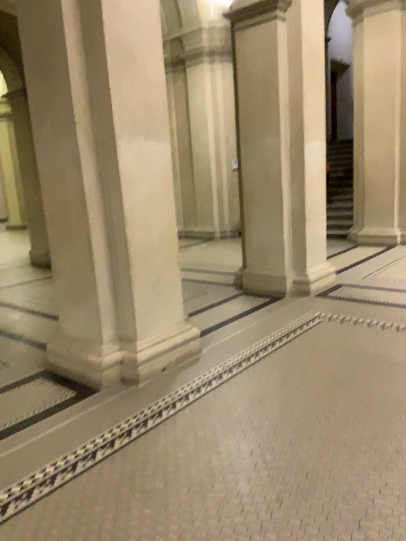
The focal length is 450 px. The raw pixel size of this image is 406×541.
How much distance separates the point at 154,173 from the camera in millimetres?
3303

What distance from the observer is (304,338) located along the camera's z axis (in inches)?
158

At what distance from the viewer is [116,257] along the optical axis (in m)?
3.28

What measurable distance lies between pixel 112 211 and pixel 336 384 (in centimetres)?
198

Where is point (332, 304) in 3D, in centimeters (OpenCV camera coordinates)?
(143, 44, 493)

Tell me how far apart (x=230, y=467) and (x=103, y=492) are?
0.63 metres

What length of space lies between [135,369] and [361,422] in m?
1.57

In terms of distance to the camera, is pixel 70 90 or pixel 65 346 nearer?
pixel 70 90

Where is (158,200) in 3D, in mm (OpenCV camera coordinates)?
(-327, -481, 3375)

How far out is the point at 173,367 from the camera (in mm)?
3525

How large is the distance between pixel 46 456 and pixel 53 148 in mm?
2046

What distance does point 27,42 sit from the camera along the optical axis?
10.4 feet

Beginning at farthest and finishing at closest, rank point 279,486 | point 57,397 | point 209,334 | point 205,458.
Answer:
1. point 209,334
2. point 57,397
3. point 205,458
4. point 279,486

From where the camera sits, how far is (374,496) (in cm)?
200

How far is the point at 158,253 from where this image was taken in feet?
11.4

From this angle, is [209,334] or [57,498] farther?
[209,334]

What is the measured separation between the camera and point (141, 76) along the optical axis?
317 cm

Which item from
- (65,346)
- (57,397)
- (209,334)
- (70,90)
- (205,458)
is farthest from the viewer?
(209,334)

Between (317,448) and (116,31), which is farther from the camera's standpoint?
(116,31)

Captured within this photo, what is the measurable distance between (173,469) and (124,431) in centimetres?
50

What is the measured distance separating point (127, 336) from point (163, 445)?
1.05 meters

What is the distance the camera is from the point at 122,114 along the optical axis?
10.3 ft

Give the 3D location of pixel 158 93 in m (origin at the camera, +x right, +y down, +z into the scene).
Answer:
(-0.31, -1.24, 3.25)
